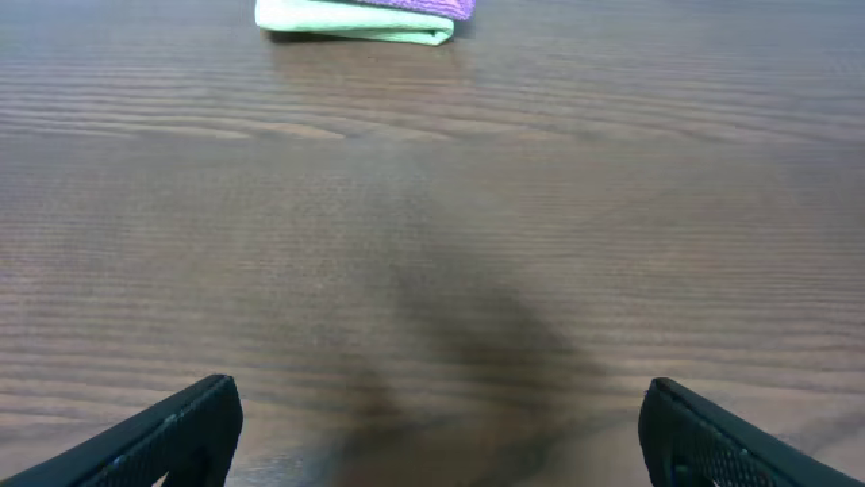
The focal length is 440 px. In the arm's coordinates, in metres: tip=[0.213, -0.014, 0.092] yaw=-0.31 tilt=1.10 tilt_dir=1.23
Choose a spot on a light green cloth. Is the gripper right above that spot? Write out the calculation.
Light green cloth: pixel (343, 19)
Going straight down, the gripper lands at: (420, 478)
Error right in the picture ≈ -0.070 m
Error up in the picture ≈ 0.319 m
Picture right, in the arm's axes = (cos(yaw), sin(yaw)) = (cos(-0.31), sin(-0.31)) = (0.952, -0.305)
Picture up, in the arm's axes = (-sin(yaw), cos(yaw)) = (0.305, 0.952)
Move = error right · picture right + error up · picture up = -0.070 · (0.952, -0.305) + 0.319 · (0.305, 0.952) = (0.031, 0.325) m
Goal = tip + move = (0.213, -0.014) + (0.031, 0.325) = (0.244, 0.311) m
Distance to move = √(0.031² + 0.325²) = 0.326 m
Lined up (within 0.02 m)? 0.326 ≥ 0.02, so no
